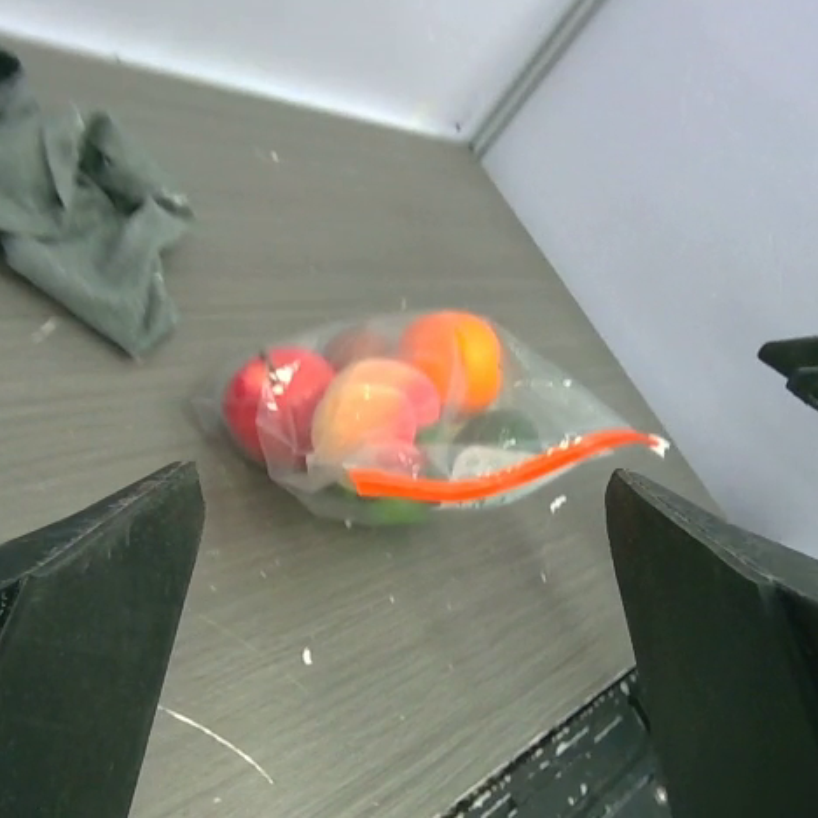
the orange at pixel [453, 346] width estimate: 74 mm
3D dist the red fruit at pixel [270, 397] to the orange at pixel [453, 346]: 122 mm
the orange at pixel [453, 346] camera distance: 447 mm
